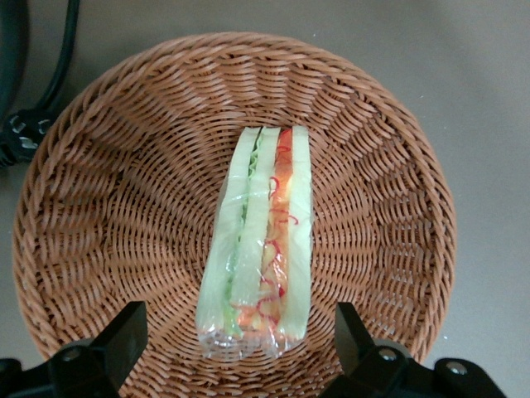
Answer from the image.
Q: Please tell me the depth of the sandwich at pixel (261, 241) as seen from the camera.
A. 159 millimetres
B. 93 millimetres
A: A
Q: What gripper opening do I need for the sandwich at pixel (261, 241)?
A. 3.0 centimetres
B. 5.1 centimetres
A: B
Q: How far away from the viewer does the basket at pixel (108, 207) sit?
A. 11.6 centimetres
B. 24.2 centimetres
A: B
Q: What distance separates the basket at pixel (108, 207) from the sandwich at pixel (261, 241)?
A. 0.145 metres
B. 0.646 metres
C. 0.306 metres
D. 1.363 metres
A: A
